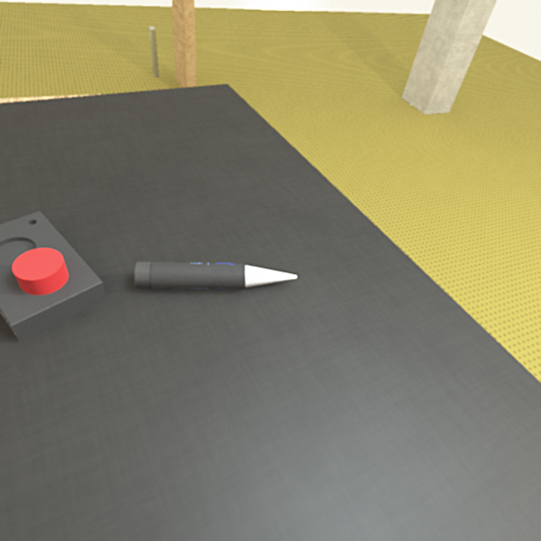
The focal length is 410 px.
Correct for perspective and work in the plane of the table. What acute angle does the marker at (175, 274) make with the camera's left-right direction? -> 5°
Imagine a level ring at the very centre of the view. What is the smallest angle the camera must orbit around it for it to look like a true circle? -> 46°
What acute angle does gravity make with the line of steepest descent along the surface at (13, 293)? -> 90°
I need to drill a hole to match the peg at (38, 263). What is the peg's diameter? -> 1 inch
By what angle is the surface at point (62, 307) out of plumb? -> 1°
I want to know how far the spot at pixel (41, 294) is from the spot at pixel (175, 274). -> 3 inches
